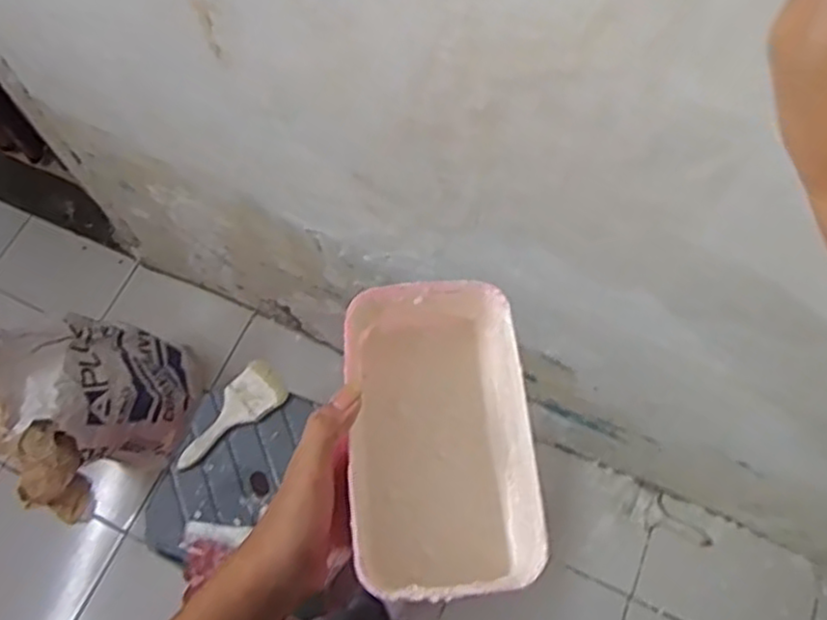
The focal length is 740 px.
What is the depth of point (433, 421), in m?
0.446
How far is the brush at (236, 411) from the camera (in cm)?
105.8
